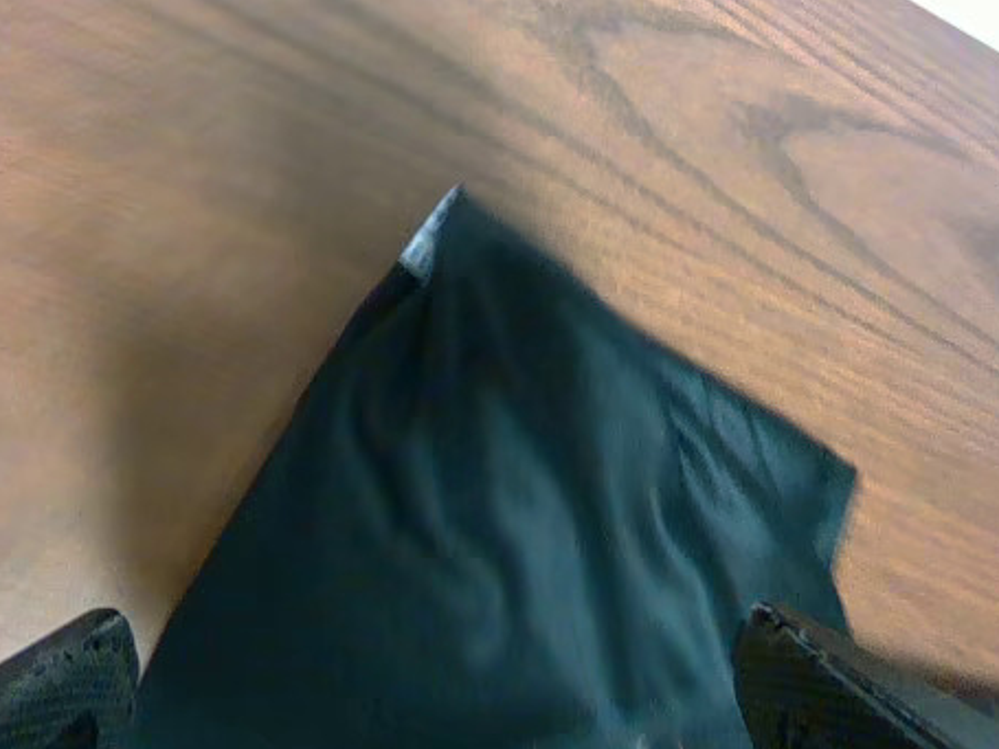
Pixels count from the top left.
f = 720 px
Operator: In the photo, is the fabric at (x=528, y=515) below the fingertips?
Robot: No.
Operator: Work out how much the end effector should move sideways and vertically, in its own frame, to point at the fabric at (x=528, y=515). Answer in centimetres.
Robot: Move the gripper 2.7 cm right and 5.0 cm down.
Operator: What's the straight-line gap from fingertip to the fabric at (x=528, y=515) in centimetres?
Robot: Around 11.4 cm to the fabric at (x=528, y=515).
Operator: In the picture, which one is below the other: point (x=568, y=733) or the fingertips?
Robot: In the picture, point (x=568, y=733) is below the fingertips.
